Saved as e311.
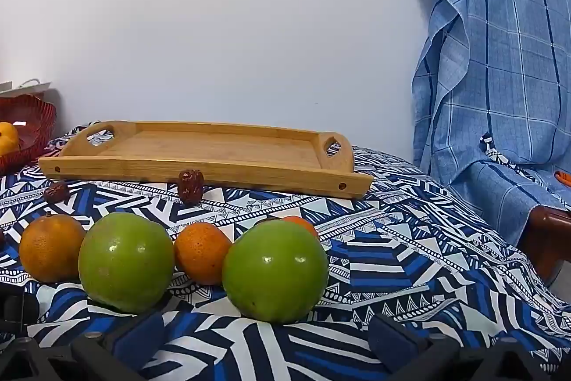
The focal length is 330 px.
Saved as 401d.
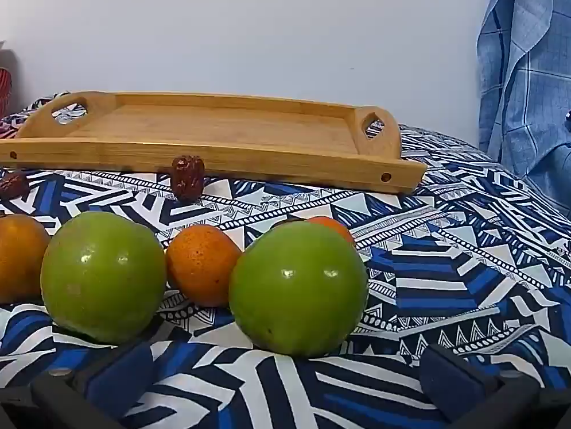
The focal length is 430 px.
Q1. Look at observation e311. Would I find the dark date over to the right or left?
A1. Left

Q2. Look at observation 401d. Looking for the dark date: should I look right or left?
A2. Left

